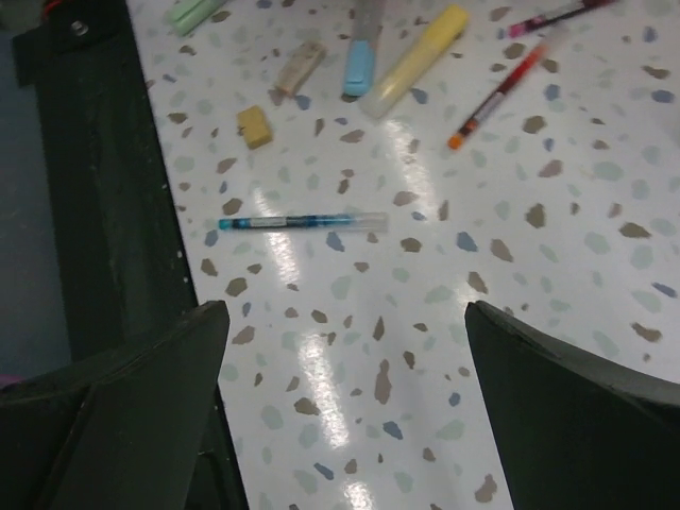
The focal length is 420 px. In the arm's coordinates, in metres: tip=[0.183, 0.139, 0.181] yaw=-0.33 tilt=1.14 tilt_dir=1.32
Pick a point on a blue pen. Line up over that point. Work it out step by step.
Blue pen: at (362, 220)
Where the gripper would land: (381, 343)
Error right in the image ≈ -0.013 m
Error up in the image ≈ 0.095 m
Image right, in the arm's axes = (cos(yaw), sin(yaw)) = (cos(-0.33), sin(-0.33)) = (0.946, -0.324)
Image up, in the arm's axes = (-sin(yaw), cos(yaw)) = (0.324, 0.946)
Move = error right * image right + error up * image up = -0.013 * (0.946, -0.324) + 0.095 * (0.324, 0.946) = (0.018, 0.094) m
New position = tip + move = (0.183, 0.139) + (0.018, 0.094) = (0.201, 0.233) m
Length of the move = sqrt(0.018^2 + 0.094^2) = 0.096 m
Lined up already (within 0.02 m)? 0.096 >= 0.02, so no
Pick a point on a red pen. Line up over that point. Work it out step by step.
Red pen: at (558, 32)
Where the gripper would land: (381, 343)
Error right in the image ≈ 0.154 m
Error up in the image ≈ 0.258 m
Image right, in the arm's axes = (cos(yaw), sin(yaw)) = (cos(-0.33), sin(-0.33)) = (0.946, -0.324)
Image up, in the arm's axes = (-sin(yaw), cos(yaw)) = (0.324, 0.946)
Move = error right * image right + error up * image up = 0.154 * (0.946, -0.324) + 0.258 * (0.324, 0.946) = (0.229, 0.194) m
New position = tip + move = (0.183, 0.139) + (0.229, 0.194) = (0.412, 0.333) m
Length of the move = sqrt(0.229^2 + 0.194^2) = 0.300 m
Lined up already (within 0.02 m)? 0.300 >= 0.02, so no
